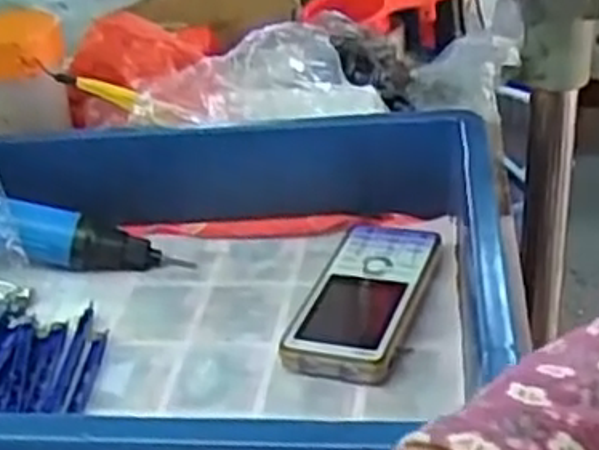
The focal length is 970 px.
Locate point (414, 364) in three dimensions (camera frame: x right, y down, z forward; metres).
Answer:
(0.057, 0.070, 0.488)

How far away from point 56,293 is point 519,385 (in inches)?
14.58

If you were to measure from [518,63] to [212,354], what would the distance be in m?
0.42

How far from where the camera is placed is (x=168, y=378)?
1.631 ft

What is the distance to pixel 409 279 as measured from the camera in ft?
1.74

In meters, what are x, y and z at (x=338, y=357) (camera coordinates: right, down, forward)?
(0.019, 0.065, 0.475)

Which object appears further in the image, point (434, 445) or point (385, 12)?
point (385, 12)

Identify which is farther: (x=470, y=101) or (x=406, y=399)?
(x=470, y=101)

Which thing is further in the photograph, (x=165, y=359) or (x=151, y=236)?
(x=151, y=236)

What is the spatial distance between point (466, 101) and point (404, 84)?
65 mm

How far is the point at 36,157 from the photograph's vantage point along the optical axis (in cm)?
62.6

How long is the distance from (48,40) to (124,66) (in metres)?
0.06

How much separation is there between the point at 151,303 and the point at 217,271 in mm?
48

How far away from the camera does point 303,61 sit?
0.71m

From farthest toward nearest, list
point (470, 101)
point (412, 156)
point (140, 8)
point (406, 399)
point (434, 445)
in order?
1. point (140, 8)
2. point (470, 101)
3. point (412, 156)
4. point (406, 399)
5. point (434, 445)

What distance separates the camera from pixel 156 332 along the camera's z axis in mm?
538

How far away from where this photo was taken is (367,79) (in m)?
0.83

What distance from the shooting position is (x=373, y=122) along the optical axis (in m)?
0.59

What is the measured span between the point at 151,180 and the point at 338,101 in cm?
14.7

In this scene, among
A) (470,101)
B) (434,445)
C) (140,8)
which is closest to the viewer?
(434,445)

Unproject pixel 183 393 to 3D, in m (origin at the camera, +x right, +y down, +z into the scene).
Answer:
(-0.058, 0.085, 0.483)

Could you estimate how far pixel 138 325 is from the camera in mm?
544

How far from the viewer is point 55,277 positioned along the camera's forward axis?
23.25 inches
